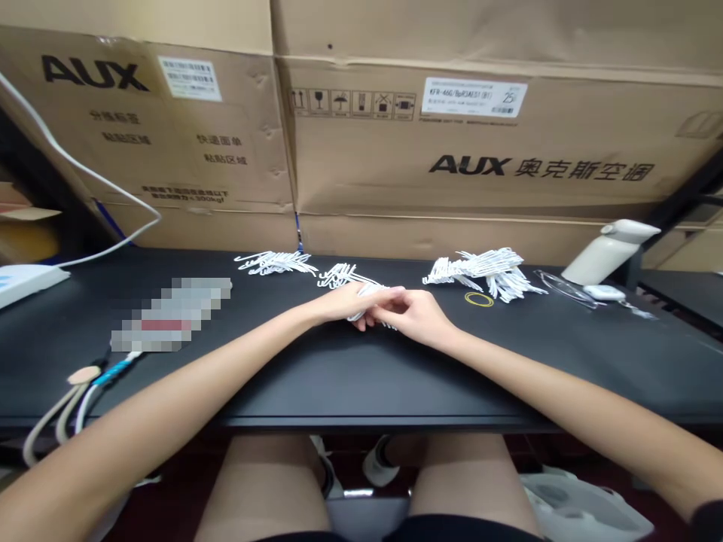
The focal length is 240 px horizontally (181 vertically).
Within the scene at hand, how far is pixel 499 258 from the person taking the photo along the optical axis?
43.0cm

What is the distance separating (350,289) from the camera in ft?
1.05

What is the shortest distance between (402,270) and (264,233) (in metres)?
0.34

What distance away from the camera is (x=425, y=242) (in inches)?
21.28

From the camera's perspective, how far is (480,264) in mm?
416

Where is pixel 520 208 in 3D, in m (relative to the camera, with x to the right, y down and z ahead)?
(0.310, -0.161, 0.449)

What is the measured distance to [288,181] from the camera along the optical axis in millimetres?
429

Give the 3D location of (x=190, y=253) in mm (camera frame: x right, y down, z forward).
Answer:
(-382, -53, 547)

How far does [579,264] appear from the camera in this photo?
48.7cm

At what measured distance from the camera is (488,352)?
0.805 ft

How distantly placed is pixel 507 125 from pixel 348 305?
0.42 meters

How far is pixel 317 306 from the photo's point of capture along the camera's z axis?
281 millimetres

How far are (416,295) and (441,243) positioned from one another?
0.30 m

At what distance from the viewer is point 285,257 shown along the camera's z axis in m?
0.48

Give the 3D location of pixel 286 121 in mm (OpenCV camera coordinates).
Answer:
(-114, -303, 368)
